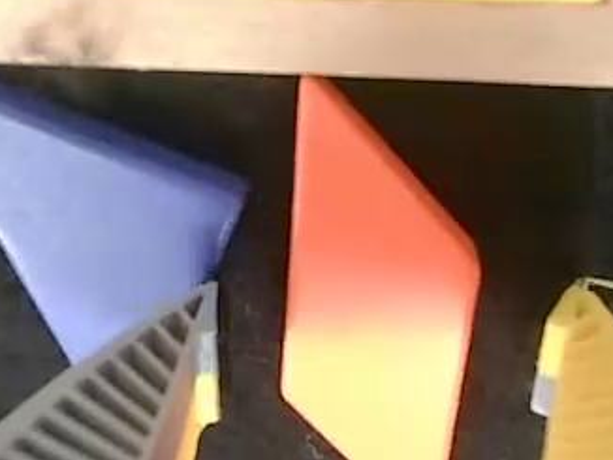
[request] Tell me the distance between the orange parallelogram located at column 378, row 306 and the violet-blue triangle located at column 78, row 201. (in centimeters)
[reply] 4.6 cm
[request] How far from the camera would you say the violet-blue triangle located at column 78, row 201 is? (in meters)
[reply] 0.122 m
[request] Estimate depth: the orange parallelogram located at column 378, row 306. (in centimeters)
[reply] 12.3 cm
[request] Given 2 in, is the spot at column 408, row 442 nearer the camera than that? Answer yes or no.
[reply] No
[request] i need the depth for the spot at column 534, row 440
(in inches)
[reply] 5.4 in
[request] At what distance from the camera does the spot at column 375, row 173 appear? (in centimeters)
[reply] 11.4 cm
